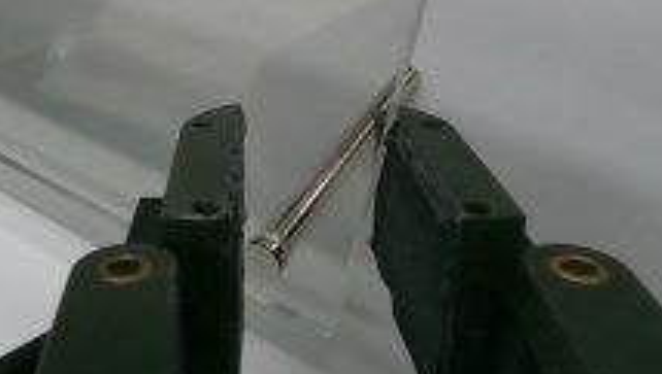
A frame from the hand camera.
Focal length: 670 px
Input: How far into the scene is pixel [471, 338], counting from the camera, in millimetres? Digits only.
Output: 79
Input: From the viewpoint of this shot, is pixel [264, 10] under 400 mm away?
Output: yes
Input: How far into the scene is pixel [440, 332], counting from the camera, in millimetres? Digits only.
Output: 79
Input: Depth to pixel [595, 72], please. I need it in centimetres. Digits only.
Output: 16.4
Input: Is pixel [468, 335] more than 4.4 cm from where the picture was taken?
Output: yes
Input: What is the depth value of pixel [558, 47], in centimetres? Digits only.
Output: 16.8
